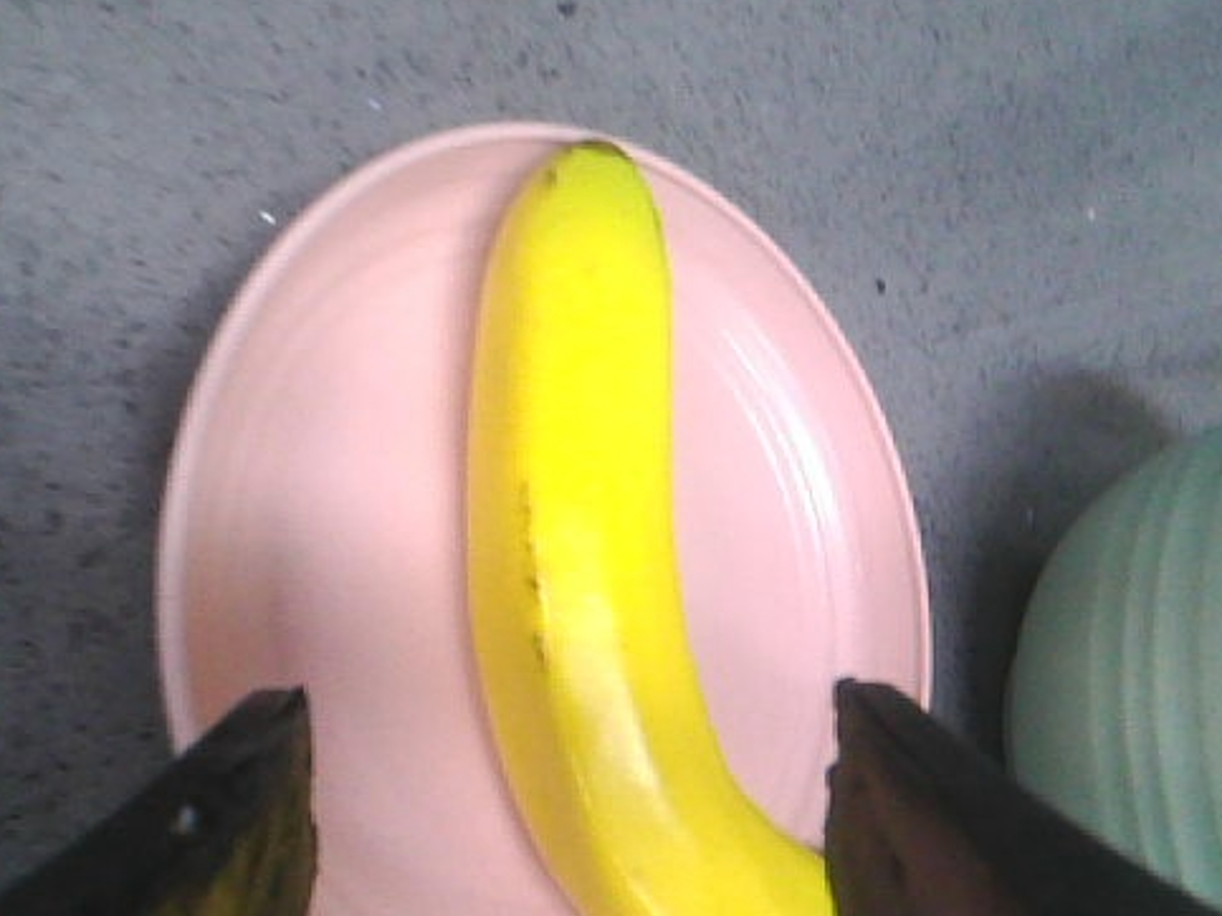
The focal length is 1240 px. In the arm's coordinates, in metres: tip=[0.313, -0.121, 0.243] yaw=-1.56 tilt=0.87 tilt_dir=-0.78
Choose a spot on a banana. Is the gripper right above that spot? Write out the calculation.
Banana: pixel (654, 841)
Going straight down, the gripper lands at: (82, 787)
Offset right in the image ≈ 0.091 m
Offset up in the image ≈ -0.008 m
Image right, in the arm's axes = (cos(yaw), sin(yaw)) = (cos(-1.56), sin(-1.56)) = (0.011, -1.000)
Image up, in the arm's axes = (-sin(yaw), cos(yaw)) = (1.000, 0.011)
Move = offset right × image right + offset up × image up = 0.091 × (0.011, -1.000) + (-0.008) × (1.000, 0.011) = (-0.007, -0.091) m
New position = tip + move = (0.313, -0.121) + (-0.007, -0.091) = (0.306, -0.212) m
Length of the move = √((-0.007)² + (-0.091)²) = 0.091 m
Lined up (within 0.02 m)? 0.091 ≥ 0.02, so no
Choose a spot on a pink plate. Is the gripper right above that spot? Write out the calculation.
Pink plate: pixel (309, 519)
Going straight down, the gripper lands at: (82, 787)
Offset right in the image ≈ 0.034 m
Offset up in the image ≈ 0.048 m
Image right, in the arm's axes = (cos(yaw), sin(yaw)) = (cos(-1.56), sin(-1.56)) = (0.011, -1.000)
Image up, in the arm's axes = (-sin(yaw), cos(yaw)) = (1.000, 0.011)
Move = offset right × image right + offset up × image up = 0.034 × (0.011, -1.000) + 0.048 × (1.000, 0.011) = (0.048, -0.033) m
New position = tip + move = (0.313, -0.121) + (0.048, -0.033) = (0.361, -0.154) m
Length of the move = √(0.048² + (-0.033)²) = 0.058 m
Lined up (within 0.02 m)? 0.058 ≥ 0.02, so no
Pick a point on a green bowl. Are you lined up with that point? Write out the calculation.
Green bowl: pixel (1192, 714)
Going straight down, the gripper lands at: (82, 787)
Offset right in the image ≈ 0.206 m
Offset up in the image ≈ 0.020 m
Image right, in the arm's axes = (cos(yaw), sin(yaw)) = (cos(-1.56), sin(-1.56)) = (0.011, -1.000)
Image up, in the arm's axes = (-sin(yaw), cos(yaw)) = (1.000, 0.011)
Move = offset right × image right + offset up × image up = 0.206 × (0.011, -1.000) + 0.020 × (1.000, 0.011) = (0.022, -0.206) m
New position = tip + move = (0.313, -0.121) + (0.022, -0.206) = (0.335, -0.327) m
Length of the move = √(0.022² + (-0.206)²) = 0.207 m
Lined up (within 0.02 m)? 0.207 ≥ 0.02, so no
